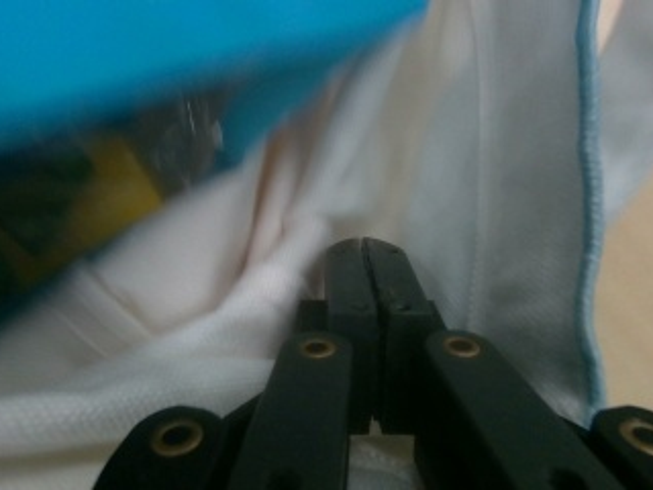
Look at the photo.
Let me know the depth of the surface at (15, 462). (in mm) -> It's 95 mm away.
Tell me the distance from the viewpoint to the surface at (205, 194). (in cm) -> The depth is 13.7 cm.
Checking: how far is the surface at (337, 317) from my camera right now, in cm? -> 8.2 cm, roughly.
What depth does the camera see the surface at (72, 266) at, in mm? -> Somewhere near 122 mm.
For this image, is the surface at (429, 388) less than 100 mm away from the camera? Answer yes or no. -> Yes
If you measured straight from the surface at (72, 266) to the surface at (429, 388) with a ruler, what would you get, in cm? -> I get 10.3 cm.
